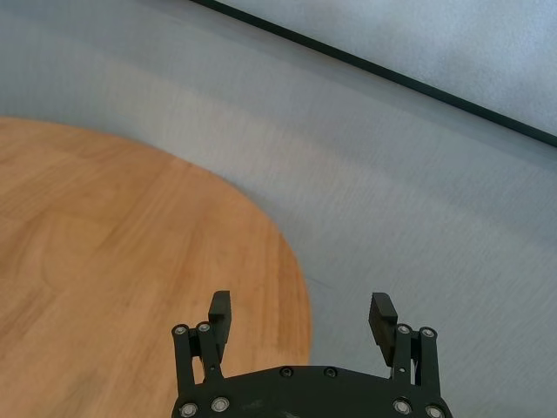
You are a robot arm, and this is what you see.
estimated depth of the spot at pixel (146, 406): 24 cm
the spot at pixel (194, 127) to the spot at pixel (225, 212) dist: 17 cm
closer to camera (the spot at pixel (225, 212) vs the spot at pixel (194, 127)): the spot at pixel (225, 212)
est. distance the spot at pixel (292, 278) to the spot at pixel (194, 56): 37 cm
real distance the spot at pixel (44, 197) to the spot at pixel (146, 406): 28 cm
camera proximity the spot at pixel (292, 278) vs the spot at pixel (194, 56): the spot at pixel (292, 278)
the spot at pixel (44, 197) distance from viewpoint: 39 cm
